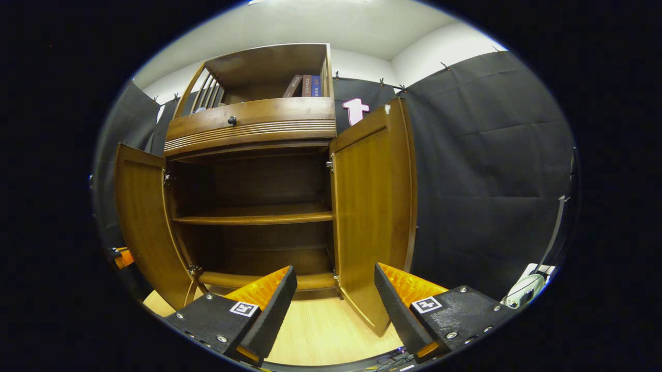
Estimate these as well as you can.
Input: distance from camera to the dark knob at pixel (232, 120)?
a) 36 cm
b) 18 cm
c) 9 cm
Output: a)
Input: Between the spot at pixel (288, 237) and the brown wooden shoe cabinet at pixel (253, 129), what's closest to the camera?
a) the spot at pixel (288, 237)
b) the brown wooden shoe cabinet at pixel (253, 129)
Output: b)
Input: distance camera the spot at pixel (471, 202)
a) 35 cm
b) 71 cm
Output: b)
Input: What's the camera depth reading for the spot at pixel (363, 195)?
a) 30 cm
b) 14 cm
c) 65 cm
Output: a)
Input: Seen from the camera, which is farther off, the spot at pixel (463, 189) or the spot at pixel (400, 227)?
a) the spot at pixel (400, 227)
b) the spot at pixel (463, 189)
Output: b)
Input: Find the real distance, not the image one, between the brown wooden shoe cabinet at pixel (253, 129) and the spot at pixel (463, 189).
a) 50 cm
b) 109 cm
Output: b)
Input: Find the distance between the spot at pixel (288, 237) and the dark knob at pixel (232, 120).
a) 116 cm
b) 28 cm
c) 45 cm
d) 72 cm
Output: d)
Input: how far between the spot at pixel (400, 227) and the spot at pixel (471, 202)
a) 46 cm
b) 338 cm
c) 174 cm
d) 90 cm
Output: d)
